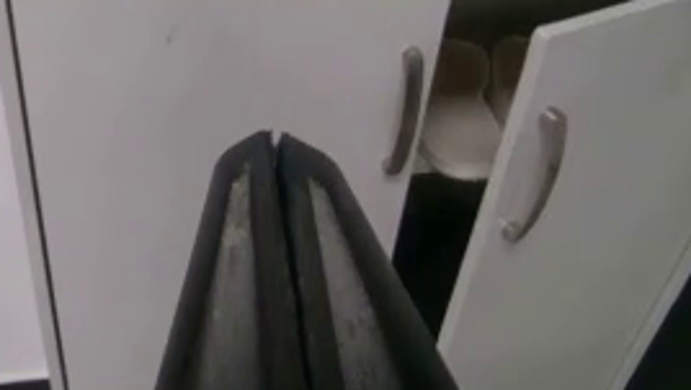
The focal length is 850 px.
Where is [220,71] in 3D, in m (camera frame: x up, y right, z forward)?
(0.066, -0.067, 0.443)

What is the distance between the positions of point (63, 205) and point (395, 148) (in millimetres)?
197

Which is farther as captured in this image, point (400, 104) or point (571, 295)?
point (571, 295)

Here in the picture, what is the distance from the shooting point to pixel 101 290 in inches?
20.62

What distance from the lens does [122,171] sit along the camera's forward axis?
46.5 centimetres

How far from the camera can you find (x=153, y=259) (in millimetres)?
521

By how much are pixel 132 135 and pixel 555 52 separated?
22.4 cm

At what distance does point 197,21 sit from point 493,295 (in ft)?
0.923

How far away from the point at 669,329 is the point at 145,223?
2.101 ft

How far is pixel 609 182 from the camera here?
22.13 inches

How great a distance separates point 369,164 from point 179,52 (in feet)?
0.486

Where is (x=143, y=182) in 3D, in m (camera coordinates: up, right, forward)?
(0.008, -0.117, 0.476)

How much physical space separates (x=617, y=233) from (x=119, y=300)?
339mm

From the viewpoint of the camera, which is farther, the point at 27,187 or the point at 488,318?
the point at 488,318

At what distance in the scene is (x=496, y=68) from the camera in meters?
0.697

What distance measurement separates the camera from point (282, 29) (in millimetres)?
438

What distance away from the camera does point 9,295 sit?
88.8 cm

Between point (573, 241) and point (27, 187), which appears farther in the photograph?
point (573, 241)

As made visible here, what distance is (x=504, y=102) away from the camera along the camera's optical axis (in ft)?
2.224

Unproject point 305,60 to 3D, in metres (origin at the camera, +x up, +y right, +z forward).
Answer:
(0.072, -0.023, 0.456)

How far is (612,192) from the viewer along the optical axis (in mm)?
571
